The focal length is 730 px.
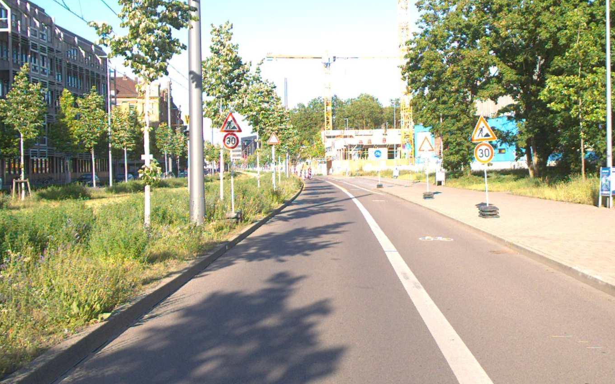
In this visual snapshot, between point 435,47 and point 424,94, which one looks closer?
point 435,47

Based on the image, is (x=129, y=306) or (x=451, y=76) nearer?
(x=129, y=306)

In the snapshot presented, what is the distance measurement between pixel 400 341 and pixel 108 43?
28.3 ft

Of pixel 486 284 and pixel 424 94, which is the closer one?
pixel 486 284

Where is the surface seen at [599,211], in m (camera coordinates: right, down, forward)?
(8.65, 0.54, 21.10)

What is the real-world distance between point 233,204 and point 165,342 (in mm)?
15676

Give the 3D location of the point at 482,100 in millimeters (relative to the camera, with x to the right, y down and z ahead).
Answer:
(11362, -5691, 46419)

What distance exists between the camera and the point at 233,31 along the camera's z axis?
23.3m

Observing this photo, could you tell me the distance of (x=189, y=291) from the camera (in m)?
9.42

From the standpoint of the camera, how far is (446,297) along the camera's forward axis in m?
8.82

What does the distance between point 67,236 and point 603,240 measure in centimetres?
967

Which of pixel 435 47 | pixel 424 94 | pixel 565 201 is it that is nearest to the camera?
pixel 565 201

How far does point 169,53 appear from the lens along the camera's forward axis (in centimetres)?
1398

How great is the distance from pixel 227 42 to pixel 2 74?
66.7m

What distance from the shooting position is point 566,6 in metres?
32.8

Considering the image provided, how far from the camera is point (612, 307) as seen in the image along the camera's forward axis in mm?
8175

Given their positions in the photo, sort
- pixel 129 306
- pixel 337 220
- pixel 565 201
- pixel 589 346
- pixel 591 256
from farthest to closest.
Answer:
pixel 565 201, pixel 337 220, pixel 591 256, pixel 129 306, pixel 589 346

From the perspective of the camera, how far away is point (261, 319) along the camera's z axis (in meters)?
7.70

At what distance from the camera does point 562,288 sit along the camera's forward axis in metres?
9.41

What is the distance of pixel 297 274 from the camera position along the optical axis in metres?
10.9

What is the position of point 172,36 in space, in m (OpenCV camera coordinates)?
(-2.57, -2.83, 13.96)

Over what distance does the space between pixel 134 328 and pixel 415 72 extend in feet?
164

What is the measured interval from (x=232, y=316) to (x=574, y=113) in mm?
24982
